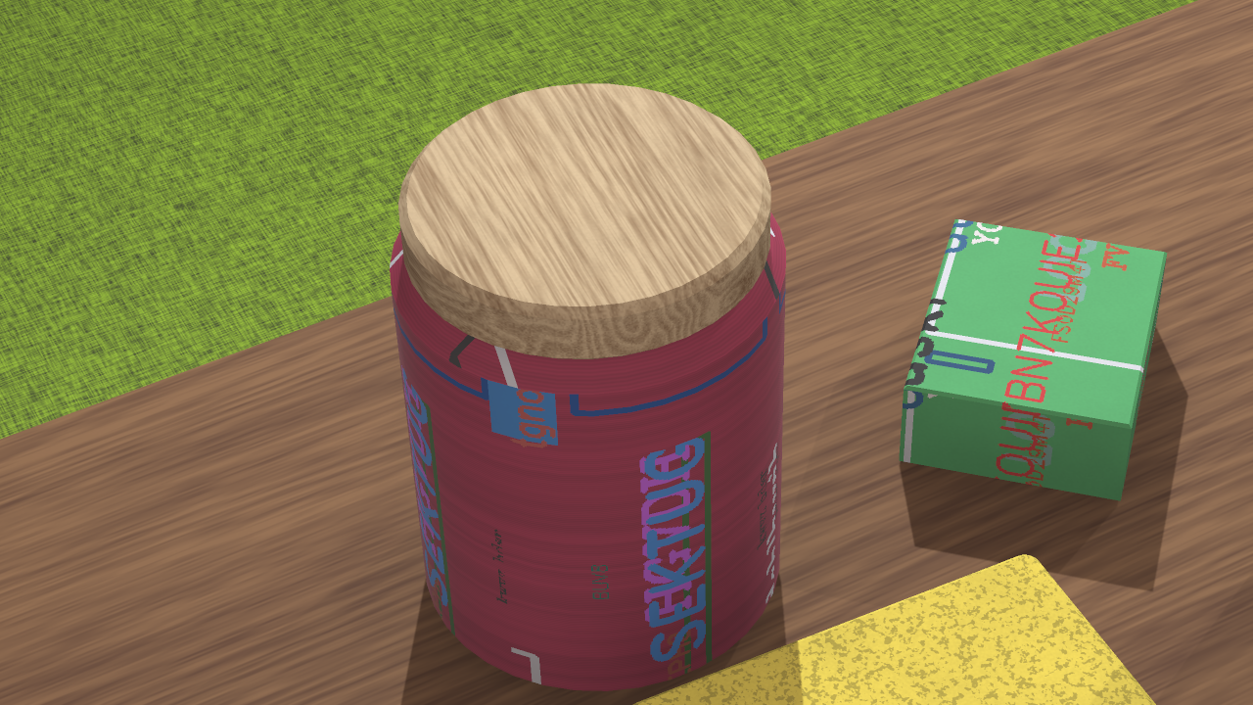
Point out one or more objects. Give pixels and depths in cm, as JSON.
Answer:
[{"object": "jar", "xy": [593, 382], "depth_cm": 52.8}]

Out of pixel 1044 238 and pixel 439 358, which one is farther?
pixel 1044 238

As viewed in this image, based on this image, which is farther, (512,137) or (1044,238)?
(1044,238)

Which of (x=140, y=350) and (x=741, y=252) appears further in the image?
(x=140, y=350)

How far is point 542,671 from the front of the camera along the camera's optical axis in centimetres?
59.2

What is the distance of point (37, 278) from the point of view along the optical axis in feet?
6.874

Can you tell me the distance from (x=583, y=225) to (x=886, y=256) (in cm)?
19.9

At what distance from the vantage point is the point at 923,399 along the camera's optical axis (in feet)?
2.096

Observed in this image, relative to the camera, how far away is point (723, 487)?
56.3cm

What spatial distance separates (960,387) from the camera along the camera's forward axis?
63.7 centimetres

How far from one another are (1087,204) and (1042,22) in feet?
5.376

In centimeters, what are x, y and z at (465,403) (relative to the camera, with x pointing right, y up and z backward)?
(-3.5, -1.1, -54.2)

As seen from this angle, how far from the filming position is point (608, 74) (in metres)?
2.287

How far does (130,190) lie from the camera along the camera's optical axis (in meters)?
2.180

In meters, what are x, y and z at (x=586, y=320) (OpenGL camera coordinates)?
(-0.008, 0.007, -0.519)

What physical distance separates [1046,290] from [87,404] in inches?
56.01

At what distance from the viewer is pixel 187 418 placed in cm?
67.6

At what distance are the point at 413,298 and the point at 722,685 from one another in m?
0.110
